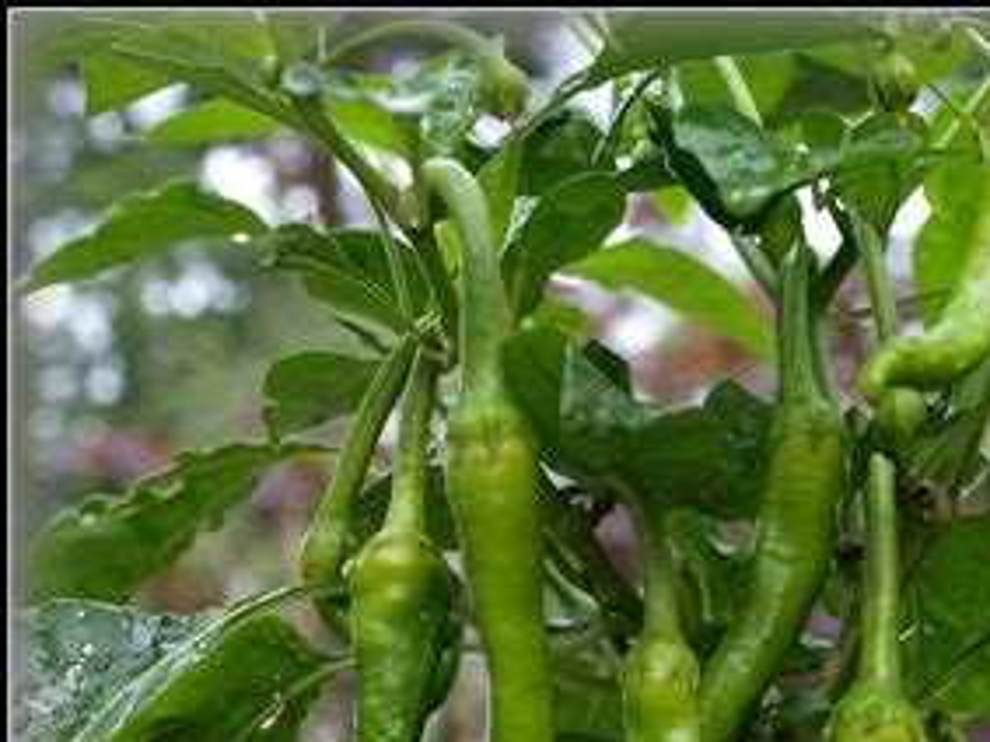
The depth of the surface at column 536, row 390 is 24.1 in.
The pepper stem at column 879, row 575 sits 24.8 in from the camera.
Out of the surface at column 925, row 617 and the surface at column 484, row 484, closest to the camera is the surface at column 484, row 484.
From the viewpoint of this photo, the green chilli pepper at column 498, row 544 is 24.1 in away.
distance from the pepper stem at column 879, row 575 to the green chilli pepper at column 498, row 544 is roughly 2.8 in
